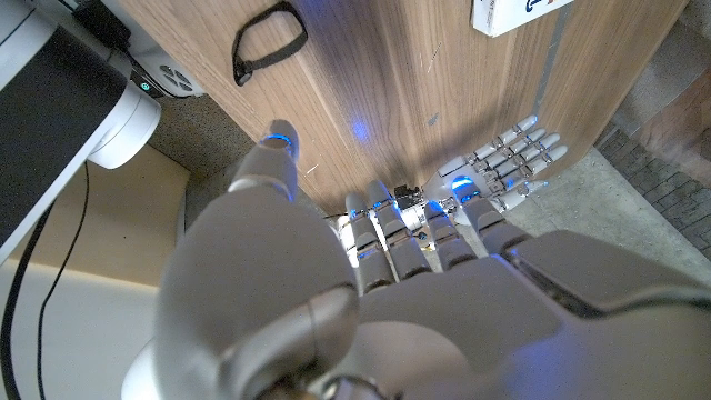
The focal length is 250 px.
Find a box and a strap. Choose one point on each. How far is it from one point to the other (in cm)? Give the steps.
Box: at (500, 16), depth ≈ 28.2 cm
Strap: at (246, 67), depth ≈ 27.0 cm
Offset in the image plane ≈ 29.2 cm
Depth offset = 28.2 − 27.0 = 1.2 cm
Distance = √(offset in the image plane² + depth offset²) = √(29.2² + 1.2²) = 29.2 cm
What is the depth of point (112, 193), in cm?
97.8
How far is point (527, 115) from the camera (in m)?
0.511
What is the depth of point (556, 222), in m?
0.734
